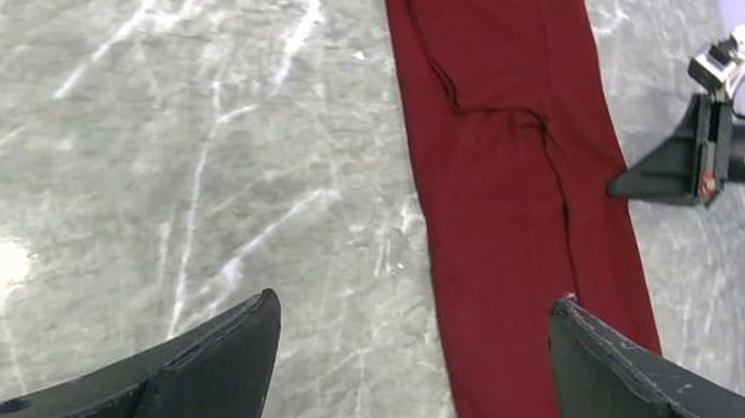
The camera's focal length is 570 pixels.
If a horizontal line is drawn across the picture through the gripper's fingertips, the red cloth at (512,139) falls above it.
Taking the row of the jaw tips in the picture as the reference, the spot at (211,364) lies below it.
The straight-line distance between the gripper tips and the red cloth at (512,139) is 36.5 cm.
